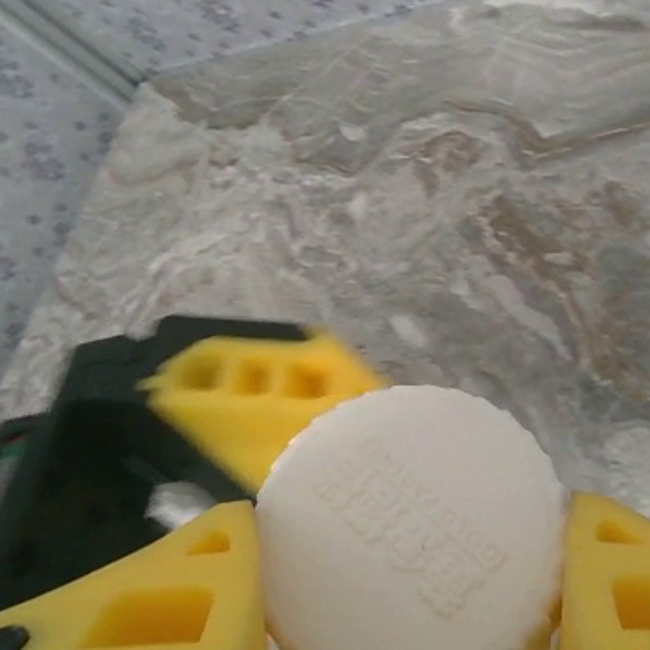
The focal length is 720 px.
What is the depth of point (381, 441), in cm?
9.2
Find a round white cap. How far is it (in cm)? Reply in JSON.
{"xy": [412, 509], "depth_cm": 8.6}
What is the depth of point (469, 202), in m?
0.44
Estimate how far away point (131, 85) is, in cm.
79.2
